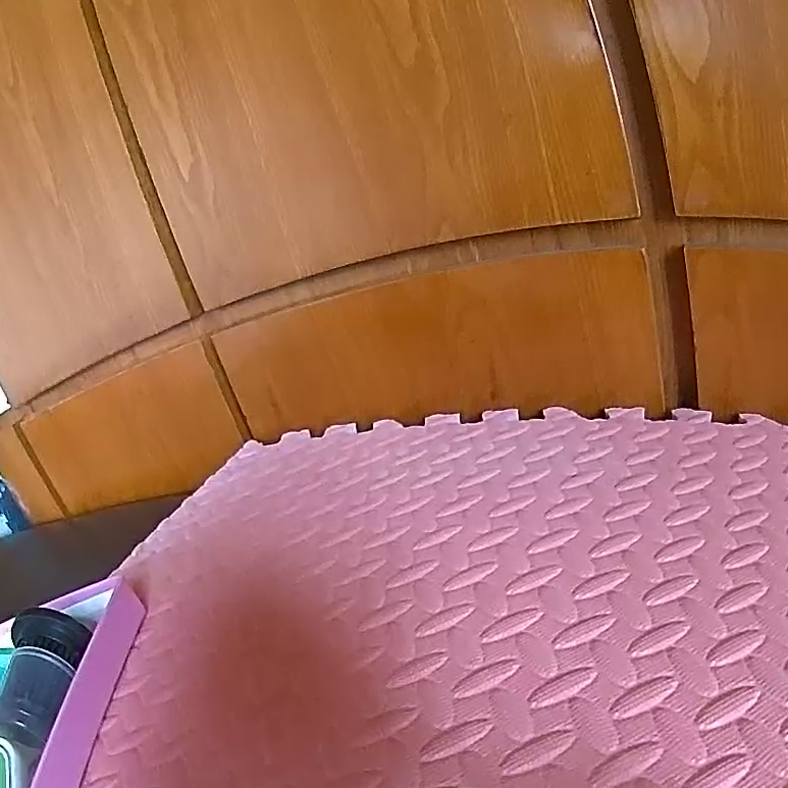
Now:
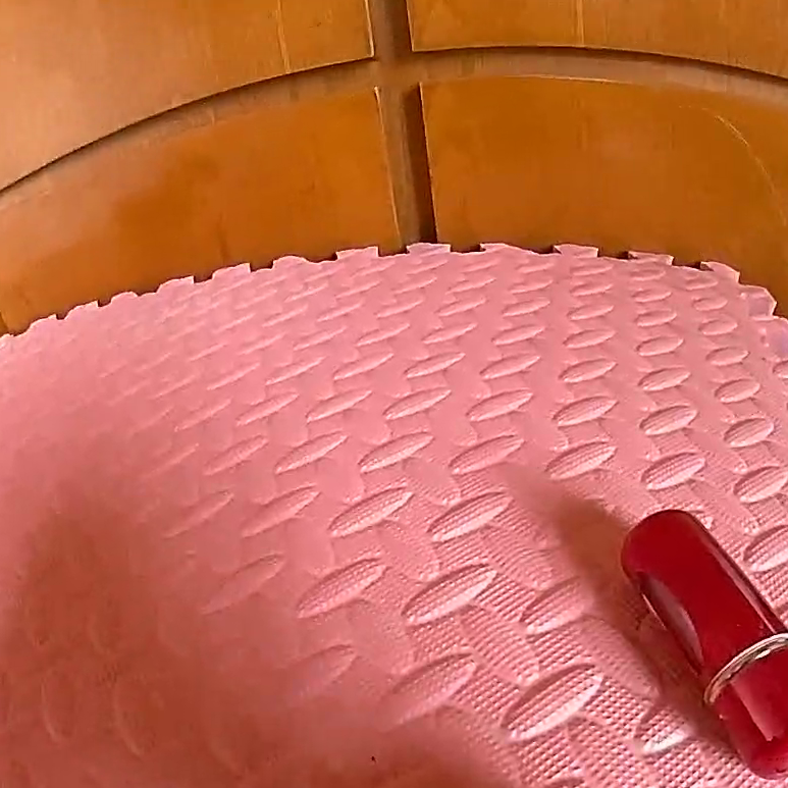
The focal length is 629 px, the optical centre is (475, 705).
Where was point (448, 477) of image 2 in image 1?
[786, 679]
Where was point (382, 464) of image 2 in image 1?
[727, 660]
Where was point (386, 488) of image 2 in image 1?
[737, 686]
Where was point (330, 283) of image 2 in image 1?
[615, 446]
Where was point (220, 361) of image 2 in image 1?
[532, 522]
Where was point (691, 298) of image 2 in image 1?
out of view
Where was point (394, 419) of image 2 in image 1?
[726, 613]
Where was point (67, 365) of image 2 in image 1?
[349, 493]
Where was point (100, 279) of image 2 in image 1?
[360, 401]
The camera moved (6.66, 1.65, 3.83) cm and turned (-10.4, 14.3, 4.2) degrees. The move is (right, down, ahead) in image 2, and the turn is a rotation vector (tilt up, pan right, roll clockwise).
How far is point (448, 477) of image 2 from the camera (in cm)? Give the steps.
Match in image 1: (786, 679)
Lens distortion: too large to triangulate
Estimated depth ≈ 19.3 cm
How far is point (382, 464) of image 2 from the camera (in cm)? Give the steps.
Match in image 1: (727, 660)
Lens distortion: too large to triangulate
Estimated depth ≈ 19.9 cm
